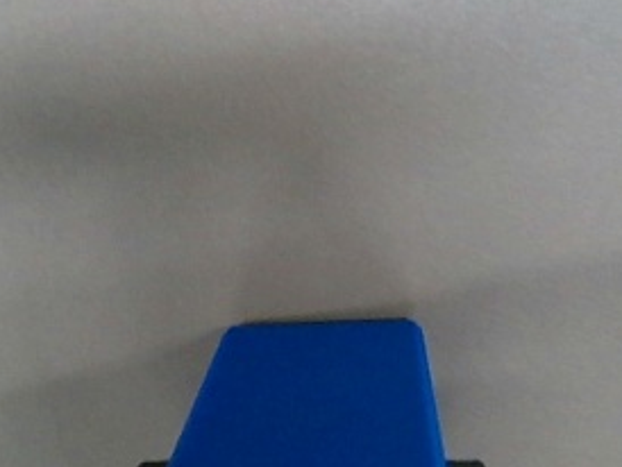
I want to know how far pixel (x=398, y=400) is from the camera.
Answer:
166mm
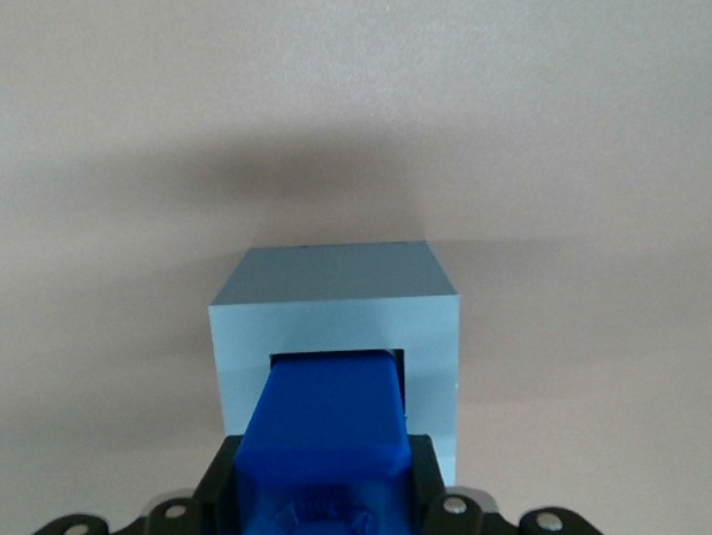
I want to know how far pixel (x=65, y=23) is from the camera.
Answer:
229mm
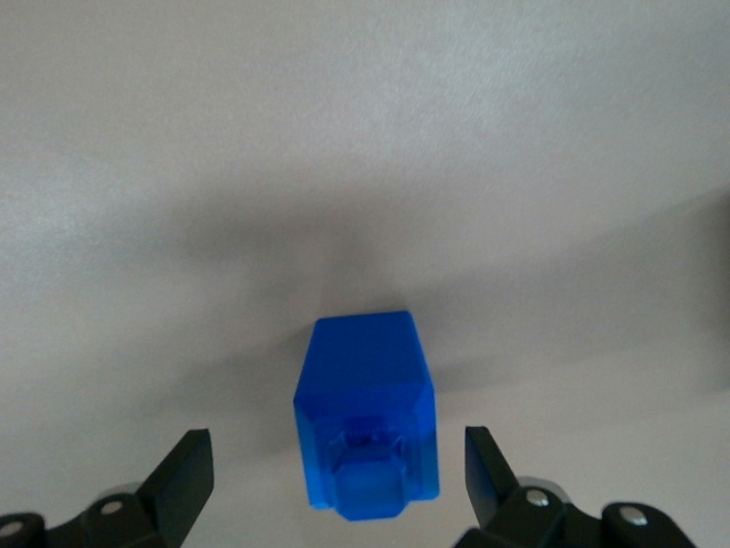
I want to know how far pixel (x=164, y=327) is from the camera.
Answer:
205mm
